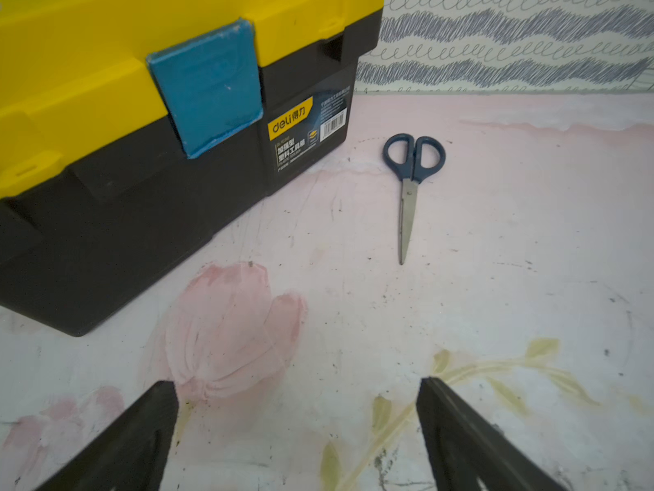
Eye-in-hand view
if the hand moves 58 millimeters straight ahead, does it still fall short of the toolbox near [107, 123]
yes
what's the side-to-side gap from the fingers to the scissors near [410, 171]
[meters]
It's 0.123 meters to the right.
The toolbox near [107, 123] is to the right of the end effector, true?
no
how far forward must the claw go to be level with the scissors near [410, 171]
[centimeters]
Estimated 23.5 centimeters.
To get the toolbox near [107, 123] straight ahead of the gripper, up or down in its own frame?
It's up.
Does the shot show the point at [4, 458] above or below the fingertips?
The point at [4, 458] appears below the fingertips in the shot.
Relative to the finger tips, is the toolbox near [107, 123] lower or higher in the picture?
In the picture, the toolbox near [107, 123] appears higher than the finger tips.
